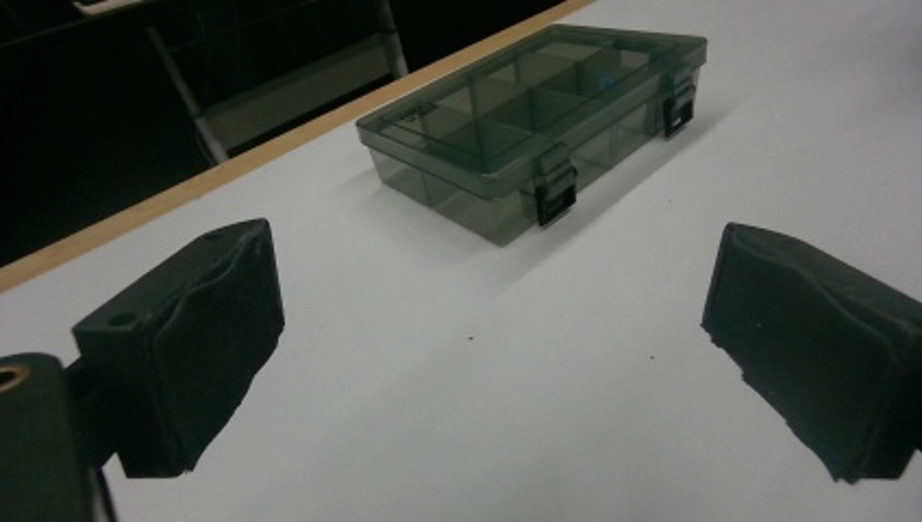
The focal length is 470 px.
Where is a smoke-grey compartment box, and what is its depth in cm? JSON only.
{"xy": [468, 157], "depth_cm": 24.7}
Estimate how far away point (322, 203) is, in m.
0.33
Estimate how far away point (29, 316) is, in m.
0.29
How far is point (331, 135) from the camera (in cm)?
42.5
